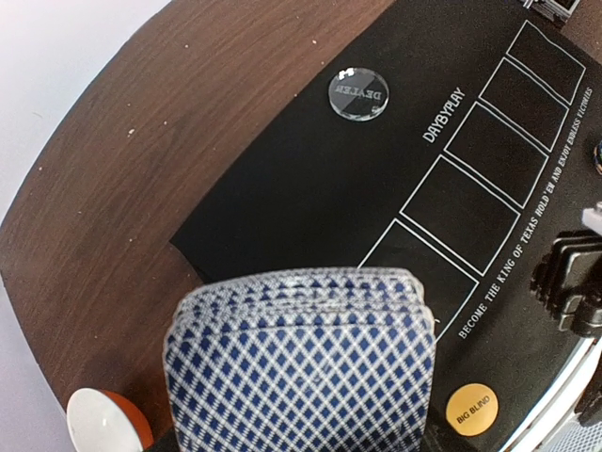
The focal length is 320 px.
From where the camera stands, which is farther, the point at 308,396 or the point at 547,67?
the point at 547,67

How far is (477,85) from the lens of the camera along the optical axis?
0.276m

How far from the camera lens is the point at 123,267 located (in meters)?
0.316

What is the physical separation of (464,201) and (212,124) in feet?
0.889

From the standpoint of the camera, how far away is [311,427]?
0.061m

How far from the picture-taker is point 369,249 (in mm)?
271

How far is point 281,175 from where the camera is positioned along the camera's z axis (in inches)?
11.57

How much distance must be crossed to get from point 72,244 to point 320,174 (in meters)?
0.334

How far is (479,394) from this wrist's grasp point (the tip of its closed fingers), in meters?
0.219

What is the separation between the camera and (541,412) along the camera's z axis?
220mm

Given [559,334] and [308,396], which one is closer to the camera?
[308,396]

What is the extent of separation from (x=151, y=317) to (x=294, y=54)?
332mm

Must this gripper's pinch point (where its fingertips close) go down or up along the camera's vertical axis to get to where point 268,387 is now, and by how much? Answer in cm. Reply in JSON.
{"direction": "up", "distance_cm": 2.1}

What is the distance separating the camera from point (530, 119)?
0.261m

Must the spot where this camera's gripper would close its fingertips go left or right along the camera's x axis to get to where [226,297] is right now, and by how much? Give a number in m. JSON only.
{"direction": "left", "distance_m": 0.019}

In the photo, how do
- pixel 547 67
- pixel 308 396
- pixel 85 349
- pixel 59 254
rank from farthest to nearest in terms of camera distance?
pixel 59 254 > pixel 85 349 > pixel 547 67 > pixel 308 396

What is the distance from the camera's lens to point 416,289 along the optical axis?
69mm

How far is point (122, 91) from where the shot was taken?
1.194 feet

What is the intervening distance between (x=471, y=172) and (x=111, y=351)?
0.432 m

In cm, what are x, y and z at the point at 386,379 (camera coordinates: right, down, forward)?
(1.6, 3.1, 6.1)

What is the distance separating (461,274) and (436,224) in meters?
0.049

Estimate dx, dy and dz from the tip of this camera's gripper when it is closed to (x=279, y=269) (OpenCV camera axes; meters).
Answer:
(-0.028, -0.022, 0.185)

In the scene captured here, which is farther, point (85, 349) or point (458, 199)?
point (85, 349)

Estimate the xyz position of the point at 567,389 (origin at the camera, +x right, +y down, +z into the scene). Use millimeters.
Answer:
(257, 154, 217)

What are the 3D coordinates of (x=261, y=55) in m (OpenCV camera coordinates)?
(-0.058, -0.213, 0.330)

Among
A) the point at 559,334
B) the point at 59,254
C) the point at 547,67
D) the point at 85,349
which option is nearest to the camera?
the point at 559,334

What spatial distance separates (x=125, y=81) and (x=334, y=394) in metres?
0.483
